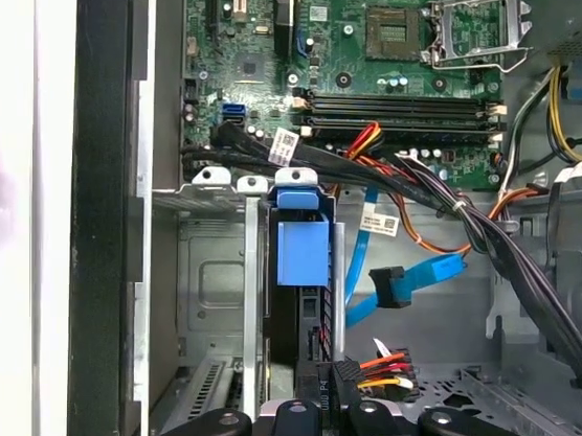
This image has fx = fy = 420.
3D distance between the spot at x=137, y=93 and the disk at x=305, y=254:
9.0 cm
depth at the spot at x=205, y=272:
32.0 cm
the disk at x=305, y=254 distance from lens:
17.0 cm
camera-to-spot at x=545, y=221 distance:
26.3 cm
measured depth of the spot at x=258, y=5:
31.4 cm
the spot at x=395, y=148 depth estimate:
31.0 cm
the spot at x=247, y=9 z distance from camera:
31.0 cm
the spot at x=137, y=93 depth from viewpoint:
15.8 cm
